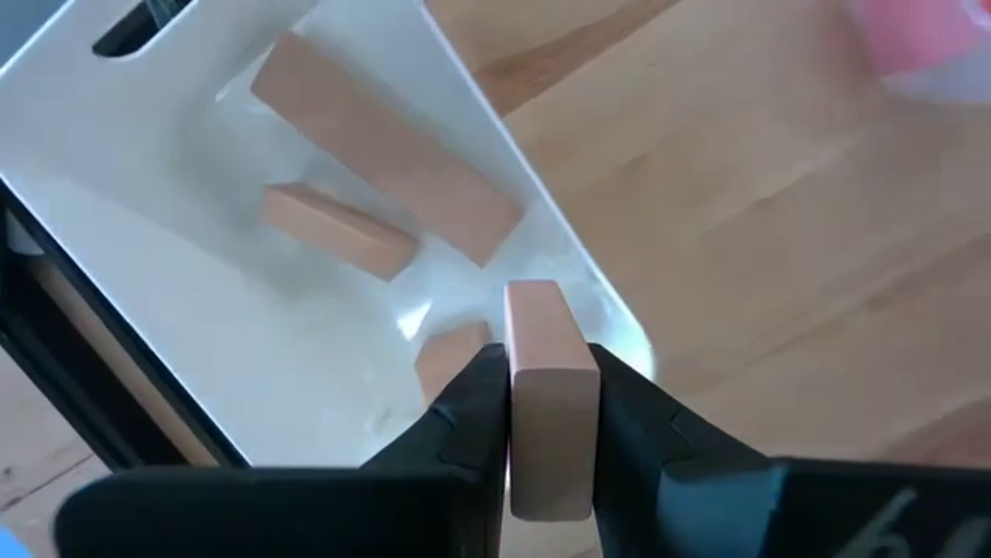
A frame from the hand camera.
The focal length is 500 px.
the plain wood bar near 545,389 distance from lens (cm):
8
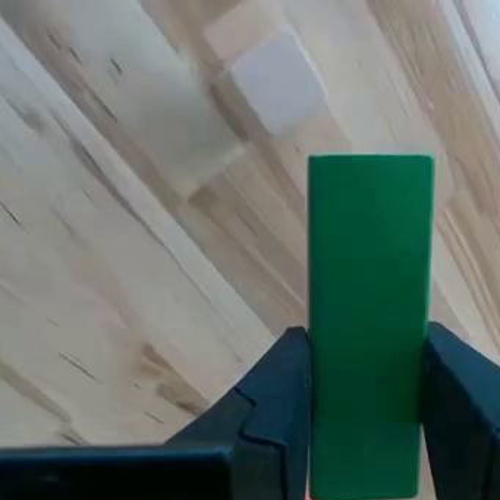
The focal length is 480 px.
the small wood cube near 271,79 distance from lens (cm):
21
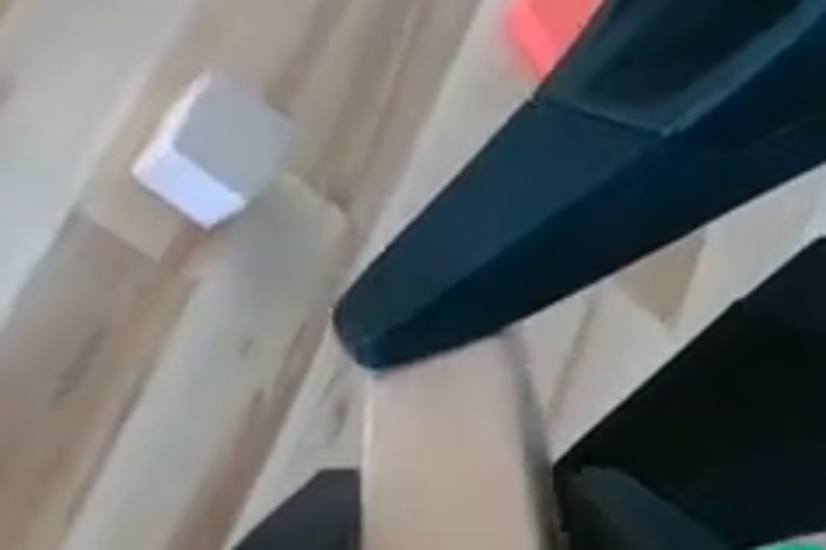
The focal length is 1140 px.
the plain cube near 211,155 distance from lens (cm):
32
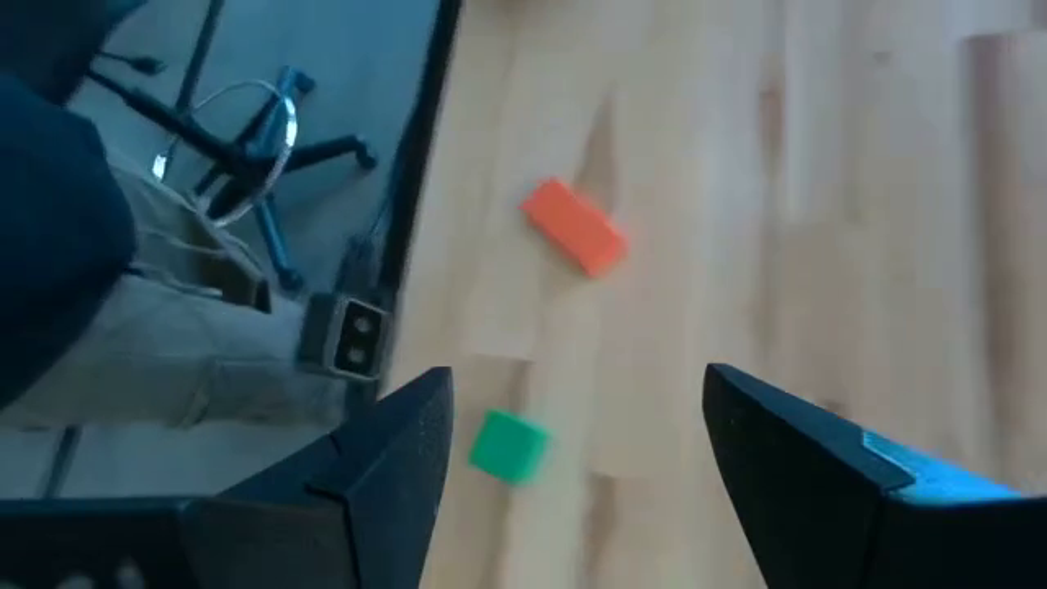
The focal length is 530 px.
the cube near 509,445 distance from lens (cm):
27
